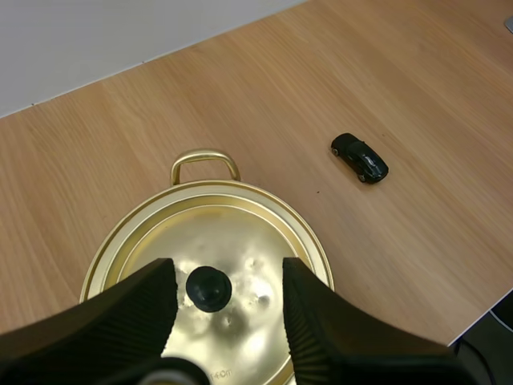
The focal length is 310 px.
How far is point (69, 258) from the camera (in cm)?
28.8
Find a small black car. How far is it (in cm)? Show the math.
Pixel: (360, 157)
Endpoints: (338, 136), (381, 180)
Size in pixels = sqrt((381 - 338)^2 + (180 - 136)^2) = 62 px
Actual size: about 6.6 cm
Distance from the camera = focal length * actual size / size in pixels = 310 * 6.6 / 62 = 33.0 cm
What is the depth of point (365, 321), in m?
0.06
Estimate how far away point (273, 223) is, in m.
0.24
